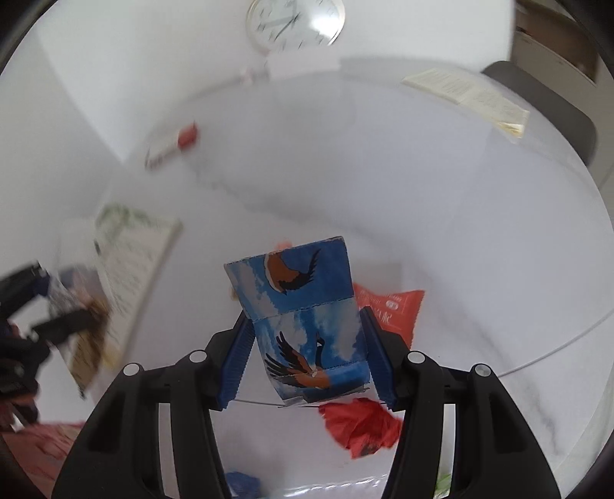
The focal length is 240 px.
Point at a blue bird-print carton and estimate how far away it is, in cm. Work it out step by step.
Location: (297, 293)
Endpoints: (256, 336), (358, 312)
Span in pixels = √((358 - 256)² + (336 - 312)²) = 105 px
Actual span ≈ 4.8 cm
Distance from the camera = focal length × actual span / span in pixels = 240 × 4.8 / 105 = 11.0 cm
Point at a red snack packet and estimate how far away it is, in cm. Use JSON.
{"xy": [361, 425], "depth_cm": 14.2}
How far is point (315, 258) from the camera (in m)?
0.098
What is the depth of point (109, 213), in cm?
38.7
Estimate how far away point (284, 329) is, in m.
0.102
